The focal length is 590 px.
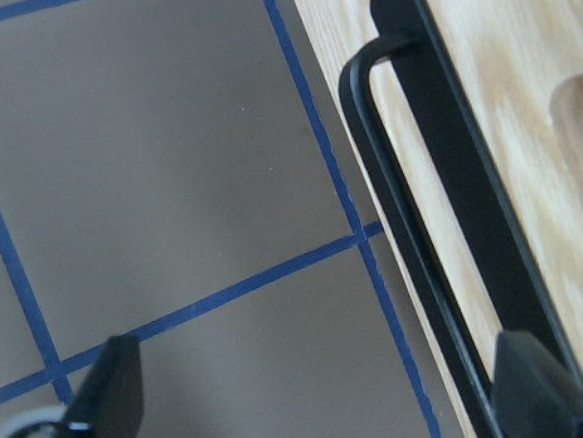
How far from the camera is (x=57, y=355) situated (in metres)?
0.394

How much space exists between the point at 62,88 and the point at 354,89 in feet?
0.874

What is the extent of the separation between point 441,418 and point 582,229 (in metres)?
0.307

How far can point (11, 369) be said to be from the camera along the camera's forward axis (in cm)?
38.5

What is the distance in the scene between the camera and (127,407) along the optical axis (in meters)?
0.130

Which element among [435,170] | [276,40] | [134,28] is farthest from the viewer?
[276,40]

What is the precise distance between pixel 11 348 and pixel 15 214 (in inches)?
3.48

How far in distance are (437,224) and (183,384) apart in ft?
0.753

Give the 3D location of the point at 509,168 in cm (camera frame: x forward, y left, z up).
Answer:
(23.0, -8.4, 2.0)

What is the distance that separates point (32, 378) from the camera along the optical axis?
388 mm

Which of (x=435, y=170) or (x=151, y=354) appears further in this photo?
(x=151, y=354)

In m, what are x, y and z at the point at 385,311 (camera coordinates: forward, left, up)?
(0.467, -0.074, -0.073)

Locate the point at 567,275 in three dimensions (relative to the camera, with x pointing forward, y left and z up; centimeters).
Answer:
(22.3, -10.2, -2.1)

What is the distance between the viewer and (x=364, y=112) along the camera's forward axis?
0.705ft

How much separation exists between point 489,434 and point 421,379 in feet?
0.844

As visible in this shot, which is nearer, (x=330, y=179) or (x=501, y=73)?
(x=501, y=73)

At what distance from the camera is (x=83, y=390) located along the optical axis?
0.381 feet

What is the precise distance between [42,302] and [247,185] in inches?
6.46

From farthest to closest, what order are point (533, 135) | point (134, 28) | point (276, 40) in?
point (276, 40)
point (134, 28)
point (533, 135)

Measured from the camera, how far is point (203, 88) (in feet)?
1.425

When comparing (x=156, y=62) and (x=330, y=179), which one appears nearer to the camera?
(x=156, y=62)

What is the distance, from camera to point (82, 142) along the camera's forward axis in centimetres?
40.7

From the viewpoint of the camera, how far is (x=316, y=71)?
18.22 inches
